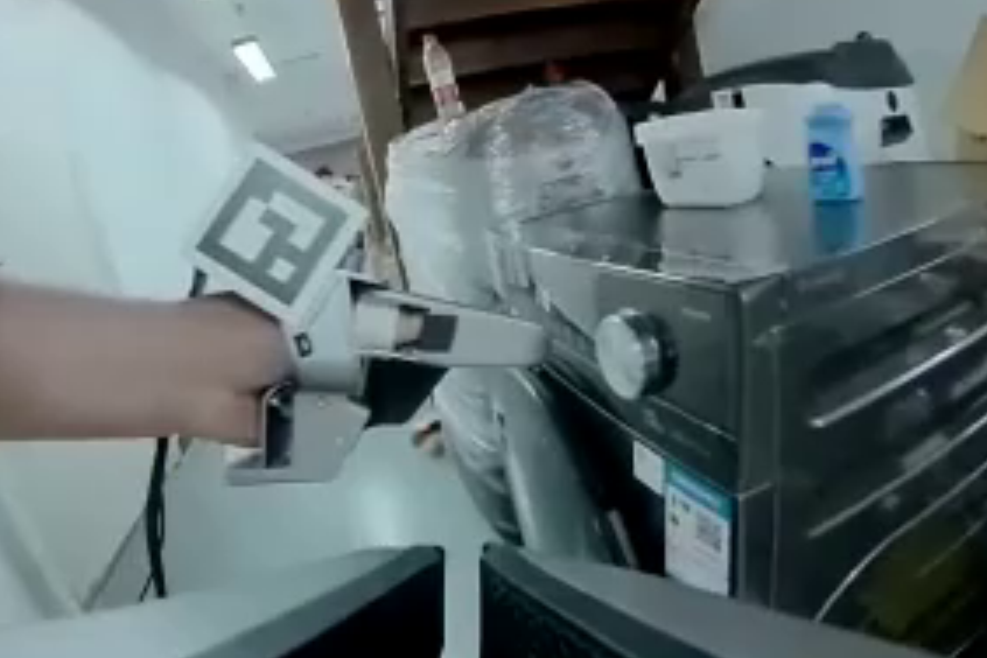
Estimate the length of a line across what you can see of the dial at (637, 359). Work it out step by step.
Real span ≈ 6.2 cm
Edges: (620, 309), (648, 392)
Span in the image = √((648 − 620)² + (392 − 309)²) = 88 px
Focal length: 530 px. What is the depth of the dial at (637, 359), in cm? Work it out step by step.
Depth = focal length × real span / span in the image = 530 × 6.2 / 88 = 37.3 cm
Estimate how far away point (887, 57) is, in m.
1.08
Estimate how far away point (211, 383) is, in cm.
24.1
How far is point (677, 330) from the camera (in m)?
0.33
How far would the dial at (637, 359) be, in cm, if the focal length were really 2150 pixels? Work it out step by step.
Depth = focal length × real span / span in the image = 2150 × 6.2 / 88 = 151.5 cm
